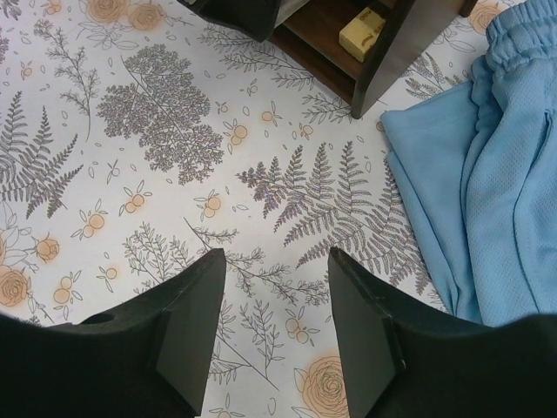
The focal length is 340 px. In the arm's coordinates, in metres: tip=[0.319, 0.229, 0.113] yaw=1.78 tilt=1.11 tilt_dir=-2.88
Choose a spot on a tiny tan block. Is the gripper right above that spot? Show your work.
Tiny tan block: at (359, 35)
Spot straight below the gripper: (290, 271)
Gap right in the image ≈ 0.047 m
Gap up in the image ≈ 0.138 m
Image right, in the arm's axes = (cos(yaw), sin(yaw)) = (cos(1.78), sin(1.78)) = (-0.208, 0.978)
Image up, in the arm's axes = (-sin(yaw), cos(yaw)) = (-0.978, -0.208)
Move = gap right × image right + gap up × image up = 0.047 × (-0.208, 0.978) + 0.138 × (-0.978, -0.208) = (-0.145, 0.017) m
Goal = tip + move = (0.319, 0.229) + (-0.145, 0.017) = (0.174, 0.246) m
Length of the move = √((-0.145)² + 0.017²) = 0.146 m
Lined up (within 0.02 m)? 0.146 ≥ 0.02, so no
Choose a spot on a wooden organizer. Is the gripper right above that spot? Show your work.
Wooden organizer: at (308, 35)
Spot straight below the gripper: (290, 271)
Gap right in the image ≈ 0.015 m
Gap up in the image ≈ 0.149 m
Image right, in the arm's axes = (cos(yaw), sin(yaw)) = (cos(1.78), sin(1.78)) = (-0.208, 0.978)
Image up, in the arm's axes = (-sin(yaw), cos(yaw)) = (-0.978, -0.208)
Move = gap right × image right + gap up × image up = 0.015 × (-0.208, 0.978) + 0.149 × (-0.978, -0.208) = (-0.149, -0.016) m
Goal = tip + move = (0.319, 0.229) + (-0.149, -0.016) = (0.170, 0.213) m
Length of the move = √((-0.149)² + (-0.016)²) = 0.150 m
Lined up (within 0.02 m)? 0.150 ≥ 0.02, so no
